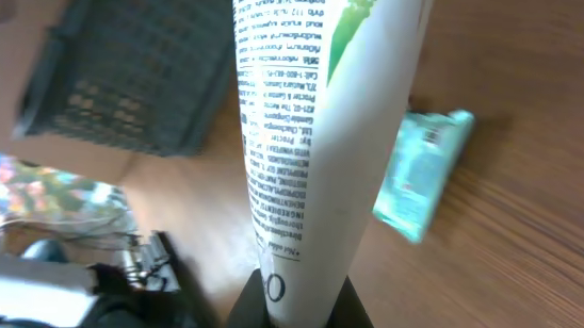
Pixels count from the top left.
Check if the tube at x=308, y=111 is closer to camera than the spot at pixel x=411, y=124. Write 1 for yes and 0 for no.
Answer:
1
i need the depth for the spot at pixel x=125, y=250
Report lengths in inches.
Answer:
Approximately 101.7in.
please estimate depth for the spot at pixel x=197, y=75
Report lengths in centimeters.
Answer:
Roughly 65.3cm.
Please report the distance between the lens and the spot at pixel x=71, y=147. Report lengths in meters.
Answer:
0.884m, roughly.
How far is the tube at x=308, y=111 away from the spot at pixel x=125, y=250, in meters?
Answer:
That's roughly 2.899m.
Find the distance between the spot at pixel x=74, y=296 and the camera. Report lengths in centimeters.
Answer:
I'd estimate 41.9cm.
